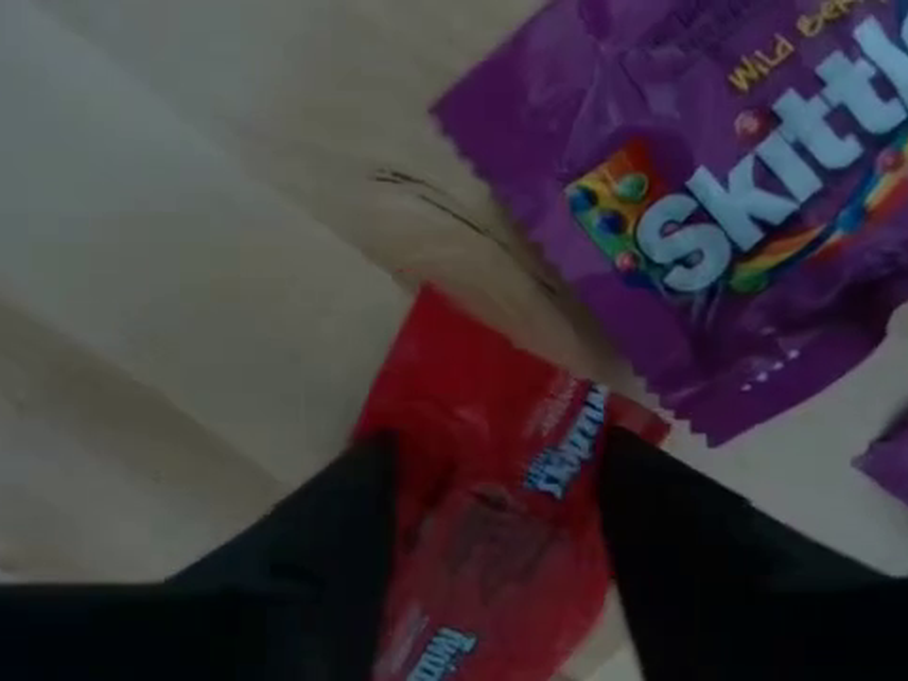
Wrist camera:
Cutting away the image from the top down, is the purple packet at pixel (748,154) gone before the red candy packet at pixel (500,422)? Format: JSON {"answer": "yes"}
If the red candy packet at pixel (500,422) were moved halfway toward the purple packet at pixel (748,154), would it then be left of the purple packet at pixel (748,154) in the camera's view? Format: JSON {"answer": "yes"}
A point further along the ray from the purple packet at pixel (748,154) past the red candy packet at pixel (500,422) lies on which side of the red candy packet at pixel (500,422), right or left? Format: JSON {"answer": "left"}
